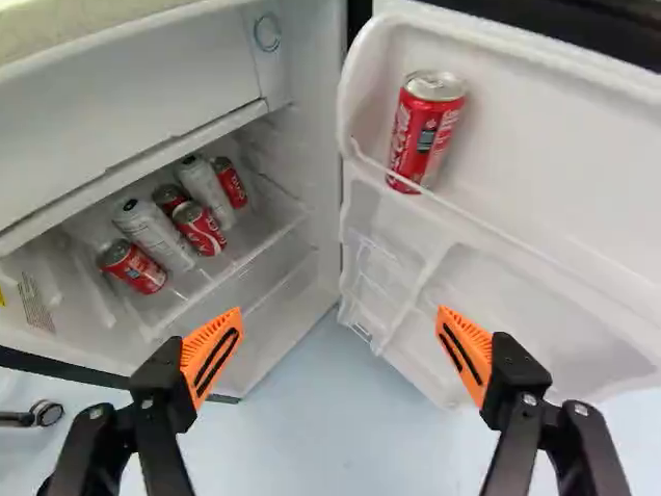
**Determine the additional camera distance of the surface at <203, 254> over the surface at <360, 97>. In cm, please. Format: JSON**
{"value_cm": 24.4}

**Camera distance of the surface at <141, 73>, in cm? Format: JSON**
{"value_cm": 24.0}

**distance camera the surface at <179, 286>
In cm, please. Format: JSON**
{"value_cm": 48.2}

